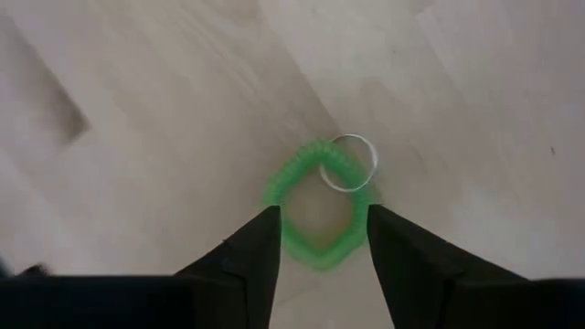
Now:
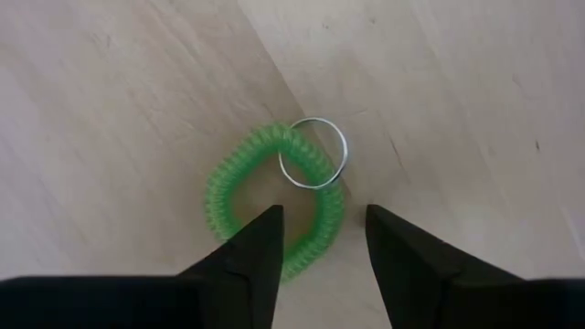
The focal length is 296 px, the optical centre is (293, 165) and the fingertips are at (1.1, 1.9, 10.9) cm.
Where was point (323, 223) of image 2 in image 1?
[358, 221]
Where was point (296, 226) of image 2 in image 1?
[337, 223]
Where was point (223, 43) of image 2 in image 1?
[273, 77]
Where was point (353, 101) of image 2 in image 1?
[380, 119]
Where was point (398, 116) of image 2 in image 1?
[419, 129]
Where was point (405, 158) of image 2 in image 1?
[428, 164]
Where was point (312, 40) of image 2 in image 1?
[344, 71]
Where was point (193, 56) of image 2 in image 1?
[251, 88]
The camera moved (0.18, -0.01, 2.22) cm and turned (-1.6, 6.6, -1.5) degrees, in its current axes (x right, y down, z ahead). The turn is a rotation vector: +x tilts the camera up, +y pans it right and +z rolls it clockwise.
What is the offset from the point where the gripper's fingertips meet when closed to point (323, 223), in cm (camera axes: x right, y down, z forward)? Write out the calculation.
Same point in image 1: (358, 221)
Lens distortion: small
With the camera's turn undone = (358, 221) rotated by (1.6, -6.6, 1.5) degrees = (321, 213)
Shift in y = 213 − 223 = -10 px
Pixels from centre = 213 − 165 = 48 px
Depth = (focal length × move down − pixels from centre × move ahead) ÷ shift = (296 × (-0.01) − 48 × 2.22) ÷ (-10) = (-2.96 − 106.56) ÷ (-10) = -109.52 ÷ (-10) = 11.0 cm
Right of the camera = (x − centre x) × depth ÷ focal length = (323 − 293) × 11.0 ÷ 296 = 1.1 cm
Down from the camera = (y − centre y) × depth ÷ focal length = (223 − 165) × 11.0 ÷ 296 = 2.2 cm
From the fingertips = (right, down, depth) − fingertips = (1.1, 2.2, 11.0) − (1.1, 1.9, 10.9) = (0.0, 0.3, 0.1) cm
Is that point where the fingertips would close? yes
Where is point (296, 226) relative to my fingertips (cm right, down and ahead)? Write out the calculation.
Same point in image 1: (337, 223)
Lens distortion: small
With the camera's turn undone = (337, 223) rotated by (1.6, -6.6, 1.5) degrees = (301, 215)
Shift in y = 215 − 226 = -11 px
Pixels from centre = 215 − 165 = 50 px
Depth = (focal length × move down − pixels from centre × move ahead) ÷ shift = (296 × (-0.01) − 50 × 2.22) ÷ (-11) = (-2.96 − 111) ÷ (-11) = -113.96 ÷ (-11) = 10.4 cm
Right of the camera = (x − centre x) × depth ÷ focal length = (296 − 293) × 10.4 ÷ 296 = 0.1 cm
Down from the camera = (y − centre y) × depth ÷ focal length = (226 − 165) × 10.4 ÷ 296 = 2.1 cm
From the fingertips = (right, down, depth) − fingertips = (0.1, 2.1, 10.4) − (1.1, 1.9, 10.9) = (-1.0, 0.2, -0.5) cm
Is that point where the fingertips would close? yes
